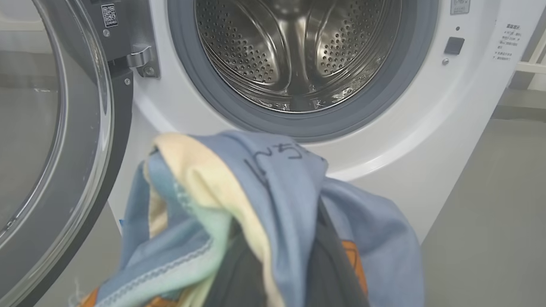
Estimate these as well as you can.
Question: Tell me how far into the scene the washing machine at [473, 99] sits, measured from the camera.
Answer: Roughly 387 millimeters from the viewpoint.

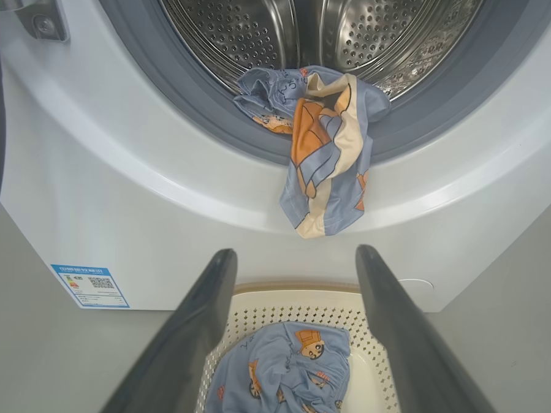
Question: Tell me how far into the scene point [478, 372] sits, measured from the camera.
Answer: Roughly 444 millimeters from the viewpoint.

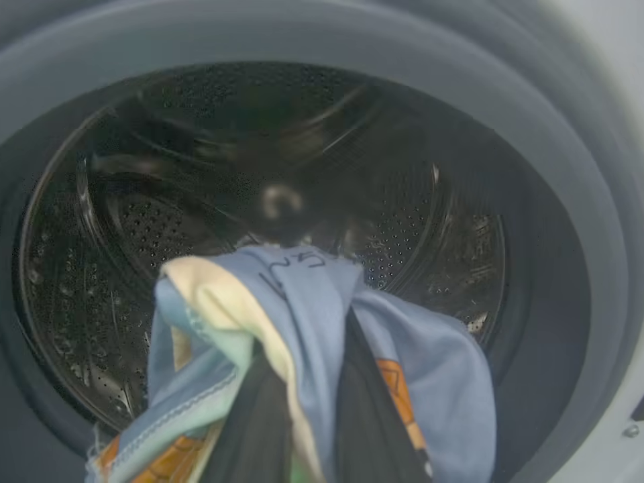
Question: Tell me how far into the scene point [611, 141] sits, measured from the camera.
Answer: Roughly 94 millimeters from the viewpoint.

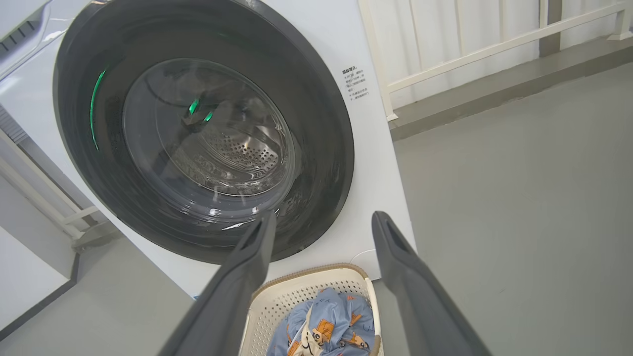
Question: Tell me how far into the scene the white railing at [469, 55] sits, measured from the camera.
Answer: Roughly 1111 millimeters from the viewpoint.

